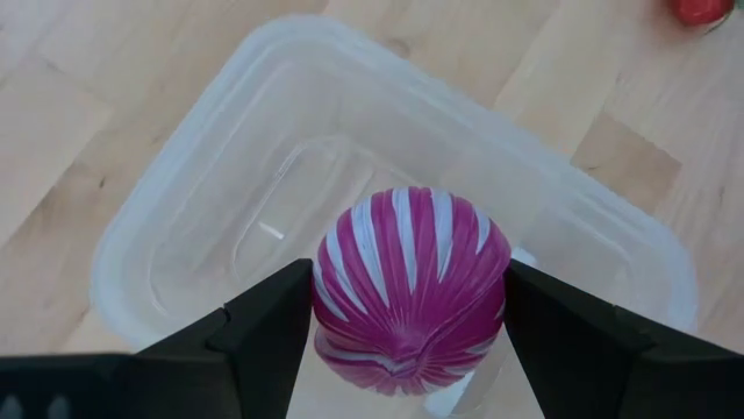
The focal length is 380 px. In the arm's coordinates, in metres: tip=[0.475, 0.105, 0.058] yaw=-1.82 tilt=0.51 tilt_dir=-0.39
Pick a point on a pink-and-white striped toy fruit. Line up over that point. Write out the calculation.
Pink-and-white striped toy fruit: at (409, 289)
Where the gripper would land: (409, 278)
Offset right in the picture ≈ -0.004 m
Offset up in the picture ≈ -0.002 m
Picture right, in the arm's axes = (cos(yaw), sin(yaw)) = (cos(-1.82), sin(-1.82)) = (-0.247, -0.969)
Picture up, in the arm's axes = (-sin(yaw), cos(yaw)) = (0.969, -0.247)
Move = offset right × picture right + offset up × picture up = -0.004 × (-0.247, -0.969) + (-0.002) × (0.969, -0.247) = (-0.001, 0.004) m
New position = tip + move = (0.475, 0.105) + (-0.001, 0.004) = (0.474, 0.109) m
Distance to move = √((-0.001)² + 0.004²) = 0.004 m
Already lined up (within 0.02 m)? 0.004 < 0.02, so yes
